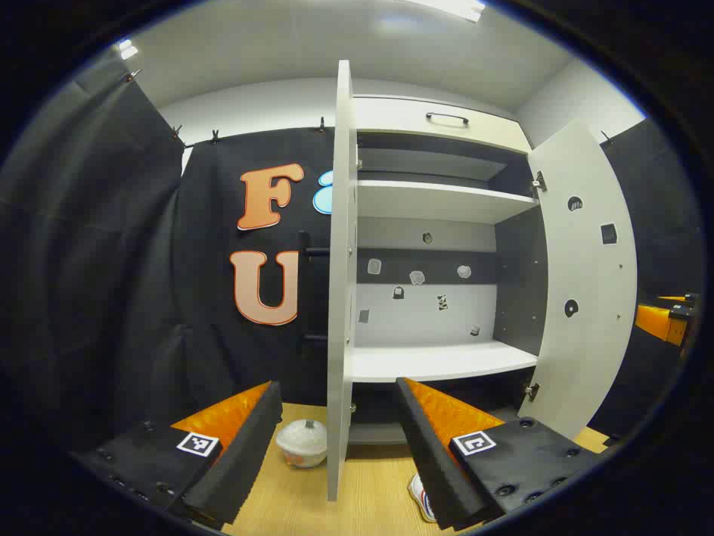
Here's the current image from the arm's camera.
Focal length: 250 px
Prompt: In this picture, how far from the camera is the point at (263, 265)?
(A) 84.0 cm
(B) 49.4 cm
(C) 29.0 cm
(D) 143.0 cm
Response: A

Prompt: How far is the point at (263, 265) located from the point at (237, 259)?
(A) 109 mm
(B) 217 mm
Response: A

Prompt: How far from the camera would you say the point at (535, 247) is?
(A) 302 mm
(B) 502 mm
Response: B

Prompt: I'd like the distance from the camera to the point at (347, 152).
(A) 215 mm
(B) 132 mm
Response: A

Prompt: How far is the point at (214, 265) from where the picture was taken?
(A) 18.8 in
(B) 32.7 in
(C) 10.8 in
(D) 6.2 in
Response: B

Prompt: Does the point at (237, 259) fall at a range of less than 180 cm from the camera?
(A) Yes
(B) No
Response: A

